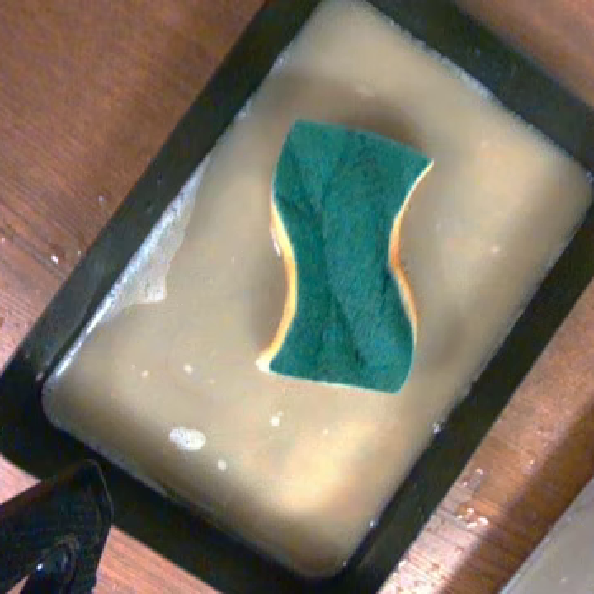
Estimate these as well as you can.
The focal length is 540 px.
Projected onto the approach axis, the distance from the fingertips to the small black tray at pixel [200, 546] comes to 10.1 cm.
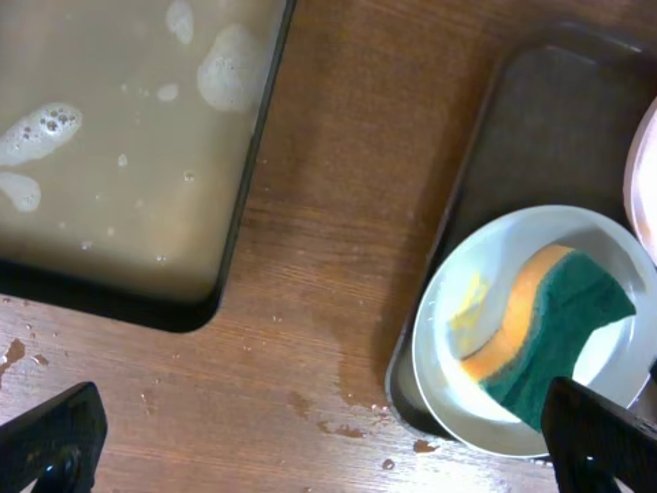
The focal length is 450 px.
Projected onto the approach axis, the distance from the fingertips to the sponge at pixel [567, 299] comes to 18.1 cm.
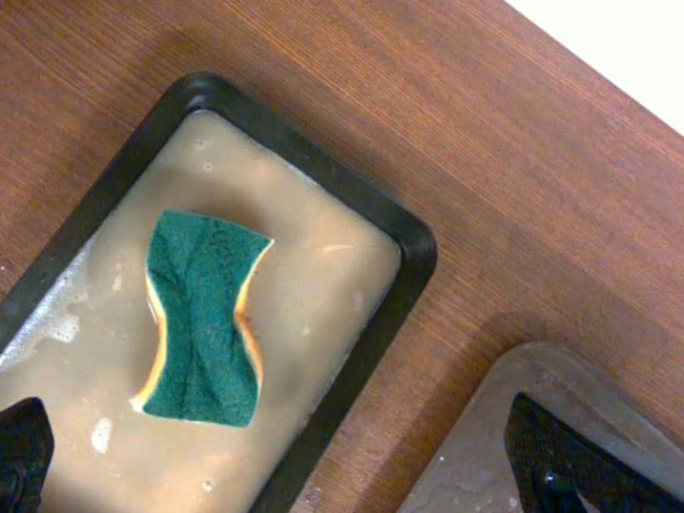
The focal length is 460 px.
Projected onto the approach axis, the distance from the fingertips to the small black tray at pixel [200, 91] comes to 22.6 cm.
